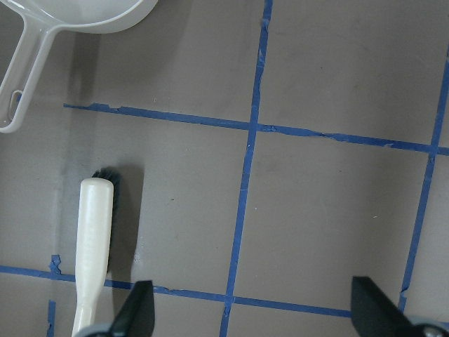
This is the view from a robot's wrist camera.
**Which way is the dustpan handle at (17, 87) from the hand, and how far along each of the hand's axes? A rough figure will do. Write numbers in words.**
Ten inches to the left / five inches up / eight inches forward.

